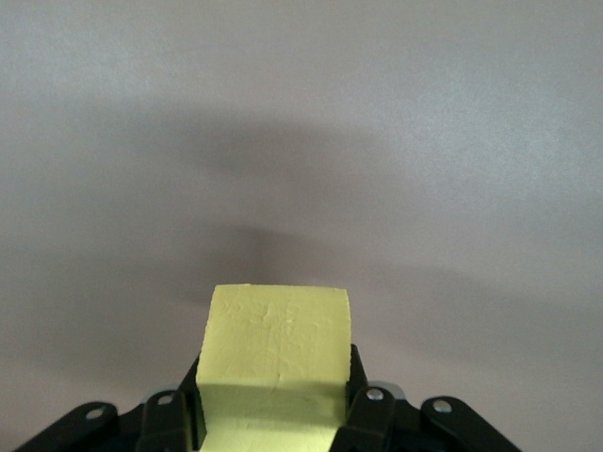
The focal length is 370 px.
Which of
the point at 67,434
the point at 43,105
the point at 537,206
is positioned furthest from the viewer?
the point at 43,105

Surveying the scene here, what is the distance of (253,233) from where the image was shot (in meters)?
0.296

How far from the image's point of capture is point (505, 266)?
27.6cm

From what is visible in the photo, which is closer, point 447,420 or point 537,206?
point 447,420

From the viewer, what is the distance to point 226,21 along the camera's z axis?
10.21 inches

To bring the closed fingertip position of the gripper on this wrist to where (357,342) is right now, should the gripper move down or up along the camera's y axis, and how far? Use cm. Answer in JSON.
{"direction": "down", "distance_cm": 3.7}

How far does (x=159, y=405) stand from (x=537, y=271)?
0.904 feet

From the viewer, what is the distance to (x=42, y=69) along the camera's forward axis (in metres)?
0.285

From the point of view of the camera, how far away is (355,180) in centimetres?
27.5

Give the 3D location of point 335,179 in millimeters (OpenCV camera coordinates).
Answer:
(25, -36, 277)

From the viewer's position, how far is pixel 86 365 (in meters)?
0.350

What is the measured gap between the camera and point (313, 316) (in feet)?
0.452

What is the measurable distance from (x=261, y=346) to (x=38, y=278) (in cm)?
30.7

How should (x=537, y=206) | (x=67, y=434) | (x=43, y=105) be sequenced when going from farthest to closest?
(x=43, y=105), (x=537, y=206), (x=67, y=434)

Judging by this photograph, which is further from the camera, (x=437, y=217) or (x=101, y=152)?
(x=101, y=152)

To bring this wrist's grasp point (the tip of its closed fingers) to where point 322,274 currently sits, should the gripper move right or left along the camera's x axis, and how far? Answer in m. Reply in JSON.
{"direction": "right", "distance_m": 0.026}

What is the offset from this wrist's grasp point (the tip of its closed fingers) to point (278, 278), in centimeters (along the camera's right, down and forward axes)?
(-1.0, -1.8, 13.8)

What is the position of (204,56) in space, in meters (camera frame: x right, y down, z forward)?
(-0.073, -0.127, 0.267)

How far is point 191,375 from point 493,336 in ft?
0.829

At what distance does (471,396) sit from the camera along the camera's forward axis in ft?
1.003

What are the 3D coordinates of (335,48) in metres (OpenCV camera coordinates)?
(0.023, -0.126, 0.255)

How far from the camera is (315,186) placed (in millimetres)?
280

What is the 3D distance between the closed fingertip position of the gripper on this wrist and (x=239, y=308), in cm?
4.0

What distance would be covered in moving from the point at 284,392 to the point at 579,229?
25.7 centimetres

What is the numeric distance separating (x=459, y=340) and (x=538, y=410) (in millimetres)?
92

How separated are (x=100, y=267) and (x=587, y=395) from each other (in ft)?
1.386

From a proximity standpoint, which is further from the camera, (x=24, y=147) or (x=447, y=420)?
(x=24, y=147)
